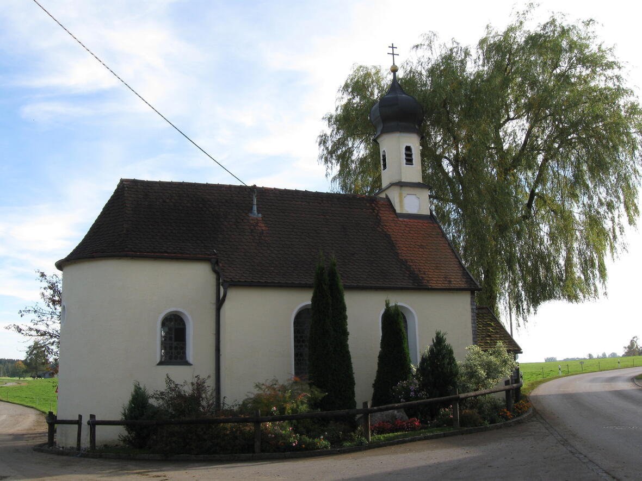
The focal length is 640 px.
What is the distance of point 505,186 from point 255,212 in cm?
940

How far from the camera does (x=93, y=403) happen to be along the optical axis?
54.6 feet

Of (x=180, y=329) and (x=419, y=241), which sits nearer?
(x=180, y=329)

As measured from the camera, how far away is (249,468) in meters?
11.7

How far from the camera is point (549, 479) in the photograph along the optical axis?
30.6ft

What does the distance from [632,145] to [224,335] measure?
16.5m

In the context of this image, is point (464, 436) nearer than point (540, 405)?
Yes

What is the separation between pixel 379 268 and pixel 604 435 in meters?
8.27

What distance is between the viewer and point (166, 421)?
1390 cm

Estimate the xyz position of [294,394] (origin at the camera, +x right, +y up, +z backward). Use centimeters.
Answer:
(-64, -372, -1548)

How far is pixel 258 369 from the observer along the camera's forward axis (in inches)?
689

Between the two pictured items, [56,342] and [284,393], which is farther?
[56,342]

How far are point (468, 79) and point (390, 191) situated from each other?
19.9 feet

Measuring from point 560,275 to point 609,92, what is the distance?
23.7 ft

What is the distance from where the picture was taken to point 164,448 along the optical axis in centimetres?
1352

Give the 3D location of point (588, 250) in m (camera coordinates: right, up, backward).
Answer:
(9.90, -0.36, -23.69)

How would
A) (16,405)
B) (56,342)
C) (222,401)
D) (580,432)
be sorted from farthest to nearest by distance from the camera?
(16,405) > (56,342) > (222,401) > (580,432)

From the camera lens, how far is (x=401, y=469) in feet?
35.3

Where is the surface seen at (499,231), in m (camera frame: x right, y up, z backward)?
(6.62, 0.34, -23.73)

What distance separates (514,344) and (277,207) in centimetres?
936

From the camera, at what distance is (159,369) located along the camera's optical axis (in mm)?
16984

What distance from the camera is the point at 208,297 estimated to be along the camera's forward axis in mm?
17859

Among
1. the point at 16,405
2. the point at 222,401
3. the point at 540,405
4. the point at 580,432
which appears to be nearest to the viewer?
the point at 580,432
